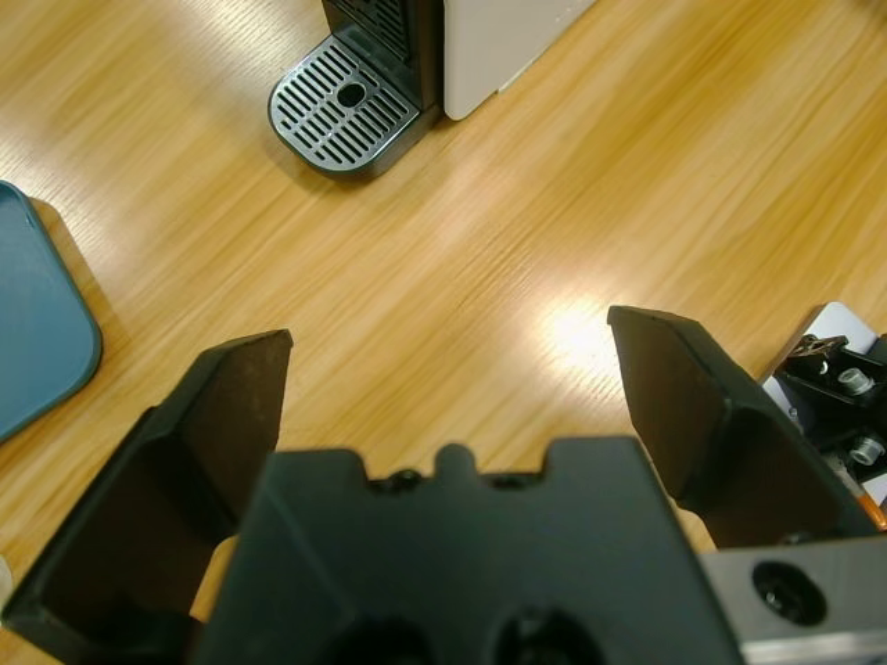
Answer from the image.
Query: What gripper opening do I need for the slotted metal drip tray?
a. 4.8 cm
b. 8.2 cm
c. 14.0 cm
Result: b
